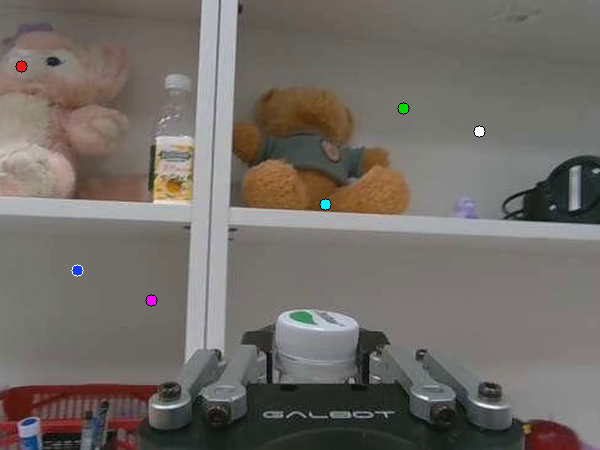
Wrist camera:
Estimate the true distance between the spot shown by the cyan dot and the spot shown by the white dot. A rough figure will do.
362 mm.
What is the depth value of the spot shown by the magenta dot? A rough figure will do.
697 mm.
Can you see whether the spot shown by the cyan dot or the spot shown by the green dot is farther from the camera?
The spot shown by the green dot.
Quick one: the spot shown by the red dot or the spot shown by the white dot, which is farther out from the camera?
The spot shown by the white dot.
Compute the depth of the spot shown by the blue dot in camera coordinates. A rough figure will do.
683 mm.
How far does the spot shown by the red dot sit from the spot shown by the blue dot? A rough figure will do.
282 mm.
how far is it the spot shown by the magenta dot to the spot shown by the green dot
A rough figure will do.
504 mm.
